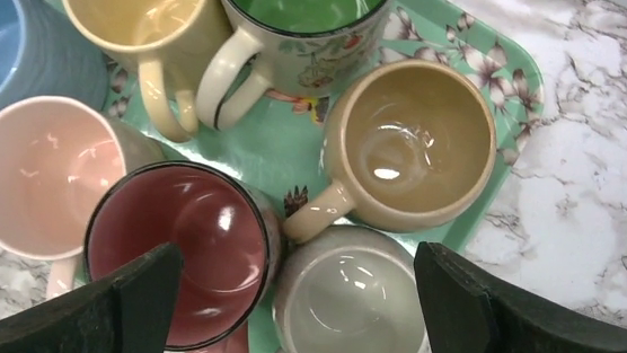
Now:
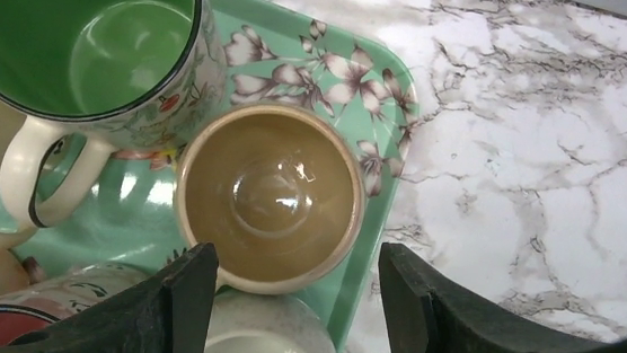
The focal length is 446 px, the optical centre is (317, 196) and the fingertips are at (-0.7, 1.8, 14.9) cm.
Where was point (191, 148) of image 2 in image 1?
[361, 83]
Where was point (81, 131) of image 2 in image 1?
[271, 53]
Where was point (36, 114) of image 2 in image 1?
[255, 23]
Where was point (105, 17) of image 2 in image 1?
out of view
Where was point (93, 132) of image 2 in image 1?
[279, 55]
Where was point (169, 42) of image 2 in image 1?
[327, 12]
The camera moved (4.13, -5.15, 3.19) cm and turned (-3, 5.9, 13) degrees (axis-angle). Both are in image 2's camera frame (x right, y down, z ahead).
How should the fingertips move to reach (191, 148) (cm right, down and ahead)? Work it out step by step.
Same point in image 1: (361, 83)
Lens distortion: small
With the camera's turn undone = (361, 83) rotated by (3, -5.9, -13) degrees = (286, 56)
Disparity in x = 286 - 191 = 95 px
Pixels from centre = 286 - 317 = -31 px
Depth = (focal length * move right - pixels from centre * move ahead) / disparity = (446 * 4.13 - (-31) * 3.19) / 95 = (1841.98 - (-98.89)) / 95 = 1940.87 / 95 = 20.4 cm
Right of the camera = (x - centre x) * depth / focal length = (191 - 317) * 20.4 / 446 = -5.8 cm
Down from the camera = (y - centre y) * depth / focal length = (148 - 196) * 20.4 / 446 = -2.2 cm
Offset = (right, down, depth) - fingertips = (-5.8, -2.2, 20.4) - (-0.7, 1.8, 14.9) = (-5.1, -4.0, 5.5) cm
If I closed now, would that point be between the fingertips? no
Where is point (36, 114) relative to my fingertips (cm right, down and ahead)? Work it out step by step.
Same point in image 1: (255, 23)
Lens distortion: small
With the camera's turn undone = (255, 23) rotated by (3, -5.9, -13) degrees = (164, 16)
Disparity in x = 164 - 36 = 128 px
Pixels from centre = 164 - 317 = -153 px
Depth = (focal length * move right - pixels from centre * move ahead) / disparity = (446 * 4.13 - (-153) * 3.19) / 128 = (1841.98 - (-488.07)) / 128 = 2330.05 / 128 = 18.2 cm
Right of the camera = (x - centre x) * depth / focal length = (36 - 317) * 18.2 / 446 = -11.5 cm
Down from the camera = (y - centre y) * depth / focal length = (114 - 196) * 18.2 / 446 = -3.3 cm
Offset = (right, down, depth) - fingertips = (-11.5, -3.3, 18.2) - (-0.7, 1.8, 14.9) = (-10.8, -5.1, 3.3) cm
If I closed now, would that point be between the fingertips? no
